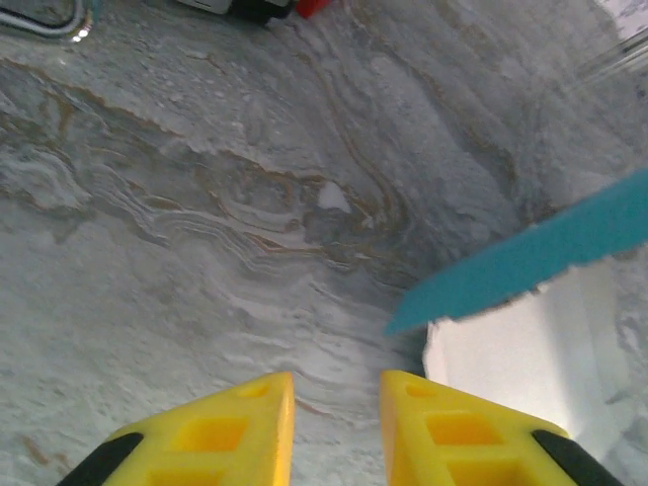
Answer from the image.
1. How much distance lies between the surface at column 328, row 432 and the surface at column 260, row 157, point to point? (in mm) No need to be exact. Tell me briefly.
They're about 144 millimeters apart.
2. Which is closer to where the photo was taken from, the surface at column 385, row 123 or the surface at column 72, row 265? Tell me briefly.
It looks like the surface at column 72, row 265 is nearer.
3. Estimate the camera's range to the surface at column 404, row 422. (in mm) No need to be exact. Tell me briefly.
I'd estimate 66 millimeters.
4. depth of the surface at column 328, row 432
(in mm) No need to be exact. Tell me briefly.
It's about 193 millimeters away.
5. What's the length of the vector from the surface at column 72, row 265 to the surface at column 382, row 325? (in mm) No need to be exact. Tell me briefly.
Straight line: 155 millimeters.
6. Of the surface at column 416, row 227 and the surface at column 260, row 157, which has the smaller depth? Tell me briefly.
It's the surface at column 260, row 157.
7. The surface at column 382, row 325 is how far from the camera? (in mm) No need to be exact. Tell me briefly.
It's 227 millimeters away.
